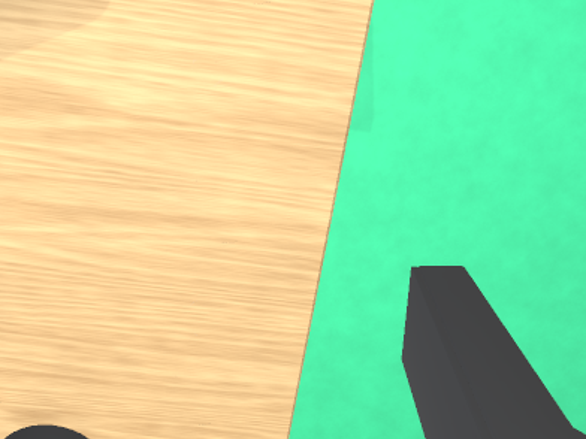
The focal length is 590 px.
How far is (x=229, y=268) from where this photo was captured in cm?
40.6

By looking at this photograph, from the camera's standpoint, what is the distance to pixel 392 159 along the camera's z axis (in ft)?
3.810

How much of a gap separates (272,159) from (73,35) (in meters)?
0.141

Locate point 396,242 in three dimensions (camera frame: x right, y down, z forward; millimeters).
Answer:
(216, 45, 1248)

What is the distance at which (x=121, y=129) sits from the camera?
35.7 cm

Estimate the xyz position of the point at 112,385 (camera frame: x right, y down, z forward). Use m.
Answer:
(-0.134, 0.122, 0.448)

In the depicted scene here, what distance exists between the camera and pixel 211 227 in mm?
392

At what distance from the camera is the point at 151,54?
0.337 metres

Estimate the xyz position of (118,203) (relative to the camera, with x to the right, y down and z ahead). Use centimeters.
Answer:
(-11.4, -1.1, 38.0)

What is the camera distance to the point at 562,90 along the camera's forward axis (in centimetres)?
111.4

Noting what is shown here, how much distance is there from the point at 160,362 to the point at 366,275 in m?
0.879

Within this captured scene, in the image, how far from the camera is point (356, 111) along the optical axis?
1.112 meters

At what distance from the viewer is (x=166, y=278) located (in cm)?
40.8

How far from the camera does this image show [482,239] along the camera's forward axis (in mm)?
1254
